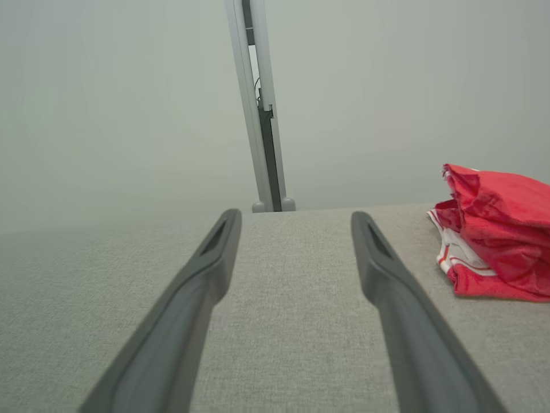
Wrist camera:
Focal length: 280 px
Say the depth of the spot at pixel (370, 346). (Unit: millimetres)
214 millimetres
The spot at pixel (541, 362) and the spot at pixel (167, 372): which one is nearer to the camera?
The spot at pixel (167, 372)
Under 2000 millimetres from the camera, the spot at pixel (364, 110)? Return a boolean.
True
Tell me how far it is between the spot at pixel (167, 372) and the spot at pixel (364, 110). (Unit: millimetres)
732 millimetres
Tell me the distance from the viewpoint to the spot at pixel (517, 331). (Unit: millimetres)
204 millimetres
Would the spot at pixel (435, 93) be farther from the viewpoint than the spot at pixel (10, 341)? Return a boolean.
True
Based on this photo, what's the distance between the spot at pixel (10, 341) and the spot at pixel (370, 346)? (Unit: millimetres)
332 millimetres
